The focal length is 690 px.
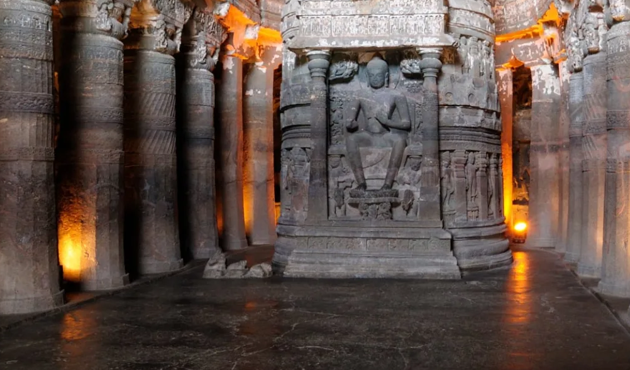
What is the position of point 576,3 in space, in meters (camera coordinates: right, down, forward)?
(4.21, -2.93, 10.67)

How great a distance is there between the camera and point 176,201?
11.4 meters

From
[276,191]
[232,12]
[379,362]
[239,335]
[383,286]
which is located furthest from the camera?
[276,191]

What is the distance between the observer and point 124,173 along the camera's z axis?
11.0 metres

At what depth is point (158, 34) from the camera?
431 inches

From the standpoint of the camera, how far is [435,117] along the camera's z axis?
10631 mm

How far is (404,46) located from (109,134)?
4433 millimetres

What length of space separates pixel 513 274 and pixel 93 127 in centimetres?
628

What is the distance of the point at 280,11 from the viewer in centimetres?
1525

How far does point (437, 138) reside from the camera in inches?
420

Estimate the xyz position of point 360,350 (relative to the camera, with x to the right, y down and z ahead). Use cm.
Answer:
(41, 145, 609)

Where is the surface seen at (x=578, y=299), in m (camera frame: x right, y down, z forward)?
(3.17, 1.37, 8.08)

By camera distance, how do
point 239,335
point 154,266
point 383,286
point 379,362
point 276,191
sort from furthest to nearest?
point 276,191 → point 154,266 → point 383,286 → point 239,335 → point 379,362

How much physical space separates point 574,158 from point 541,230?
10.0ft

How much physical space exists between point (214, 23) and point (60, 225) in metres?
5.11

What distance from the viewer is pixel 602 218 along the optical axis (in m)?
9.70

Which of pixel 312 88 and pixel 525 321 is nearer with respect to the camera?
pixel 525 321

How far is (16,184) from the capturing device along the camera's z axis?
783 cm

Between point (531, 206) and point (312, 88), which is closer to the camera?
point (312, 88)

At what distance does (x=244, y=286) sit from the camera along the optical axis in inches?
375

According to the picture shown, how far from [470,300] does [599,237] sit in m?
2.75

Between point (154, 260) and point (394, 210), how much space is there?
3.81m

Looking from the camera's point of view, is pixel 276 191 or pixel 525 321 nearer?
pixel 525 321
